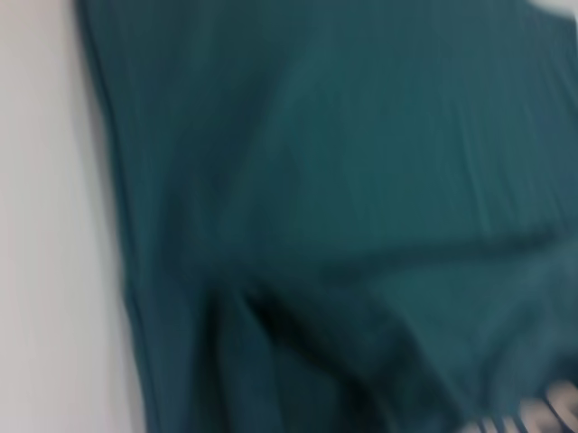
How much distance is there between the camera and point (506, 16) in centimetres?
48.9

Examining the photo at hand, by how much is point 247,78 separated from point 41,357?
6.49 inches

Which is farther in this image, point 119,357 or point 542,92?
point 542,92

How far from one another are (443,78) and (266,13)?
0.535 ft

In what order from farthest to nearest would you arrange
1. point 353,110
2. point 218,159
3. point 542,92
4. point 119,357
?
point 542,92 > point 353,110 > point 218,159 > point 119,357

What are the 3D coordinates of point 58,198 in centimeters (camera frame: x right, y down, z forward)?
(-8.4, -0.8, 20.9)

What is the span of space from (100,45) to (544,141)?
0.390 meters

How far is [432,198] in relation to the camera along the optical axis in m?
0.365

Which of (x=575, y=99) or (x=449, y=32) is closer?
(x=449, y=32)

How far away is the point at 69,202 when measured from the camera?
21.1cm

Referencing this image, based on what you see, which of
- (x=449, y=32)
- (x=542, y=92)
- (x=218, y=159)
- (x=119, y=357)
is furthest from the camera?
(x=542, y=92)

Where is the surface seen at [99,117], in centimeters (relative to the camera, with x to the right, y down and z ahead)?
(-7.5, -4.2, 22.6)

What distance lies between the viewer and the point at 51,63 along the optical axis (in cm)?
21.8

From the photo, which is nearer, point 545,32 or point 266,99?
point 266,99

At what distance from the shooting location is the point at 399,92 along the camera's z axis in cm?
36.7

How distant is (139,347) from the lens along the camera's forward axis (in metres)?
0.216

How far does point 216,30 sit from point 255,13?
3.1cm

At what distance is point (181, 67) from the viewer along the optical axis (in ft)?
0.844

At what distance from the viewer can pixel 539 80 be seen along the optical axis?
0.502 metres

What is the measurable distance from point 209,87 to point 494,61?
0.292m

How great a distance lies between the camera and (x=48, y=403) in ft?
0.624

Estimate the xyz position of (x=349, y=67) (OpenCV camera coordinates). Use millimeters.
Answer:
(41, -94, 339)
